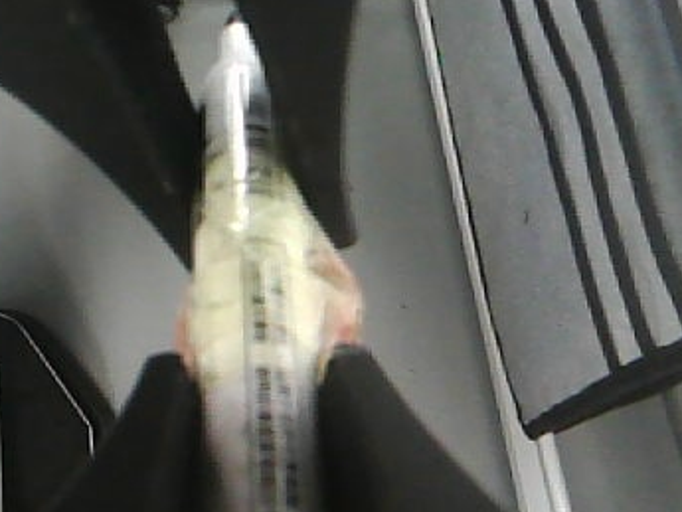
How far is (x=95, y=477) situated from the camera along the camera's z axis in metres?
0.09

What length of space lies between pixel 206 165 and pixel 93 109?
0.073 ft

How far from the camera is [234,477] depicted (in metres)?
0.10

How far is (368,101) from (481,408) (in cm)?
38.0

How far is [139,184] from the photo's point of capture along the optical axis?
5.16 inches

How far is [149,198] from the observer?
133mm

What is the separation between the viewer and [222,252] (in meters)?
0.12

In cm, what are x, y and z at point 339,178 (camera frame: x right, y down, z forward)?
(0.0, -1.1, 13.6)

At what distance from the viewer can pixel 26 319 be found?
1.03m

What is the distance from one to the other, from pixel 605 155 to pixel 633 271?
55 mm

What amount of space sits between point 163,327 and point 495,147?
0.57 metres

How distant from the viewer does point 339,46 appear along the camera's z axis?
11.7cm

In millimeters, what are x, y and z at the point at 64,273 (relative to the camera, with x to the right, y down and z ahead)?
(-311, 21, 1076)

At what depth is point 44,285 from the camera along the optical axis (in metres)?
1.07

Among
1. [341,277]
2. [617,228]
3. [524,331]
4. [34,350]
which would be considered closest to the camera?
[341,277]

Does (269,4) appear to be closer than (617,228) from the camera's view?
Yes

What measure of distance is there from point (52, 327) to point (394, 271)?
0.39m

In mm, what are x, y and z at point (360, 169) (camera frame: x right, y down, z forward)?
(24, -103, 1150)

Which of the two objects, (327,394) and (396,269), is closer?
(327,394)

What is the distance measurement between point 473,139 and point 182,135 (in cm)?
53.3

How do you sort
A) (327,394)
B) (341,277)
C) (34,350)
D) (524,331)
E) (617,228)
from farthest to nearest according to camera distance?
(34,350) > (524,331) > (617,228) > (341,277) > (327,394)

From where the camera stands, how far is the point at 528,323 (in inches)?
23.34

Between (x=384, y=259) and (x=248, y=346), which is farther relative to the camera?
(x=384, y=259)
